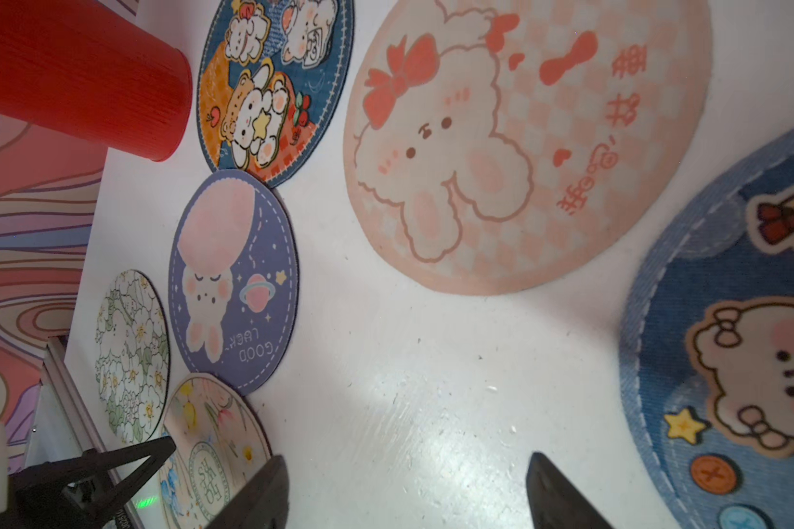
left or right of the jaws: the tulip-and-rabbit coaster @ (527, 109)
right

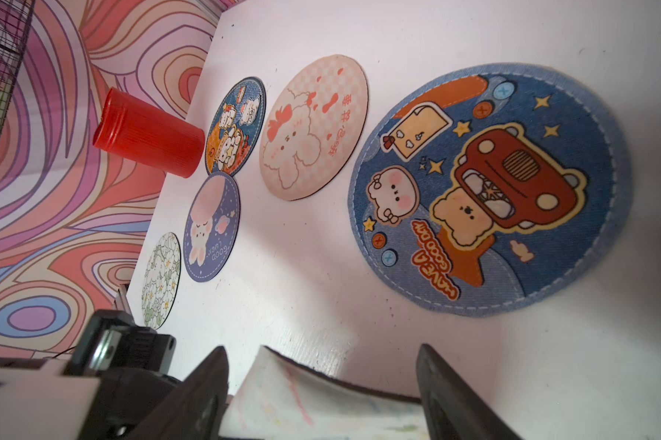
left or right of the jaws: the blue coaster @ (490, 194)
right

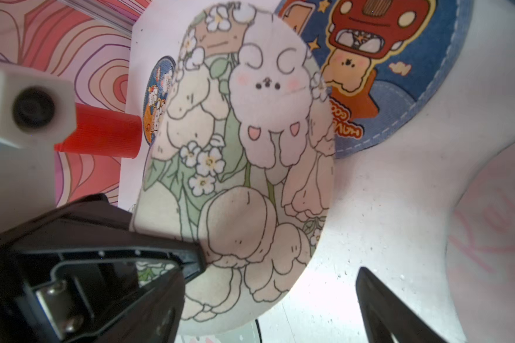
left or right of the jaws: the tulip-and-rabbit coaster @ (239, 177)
left

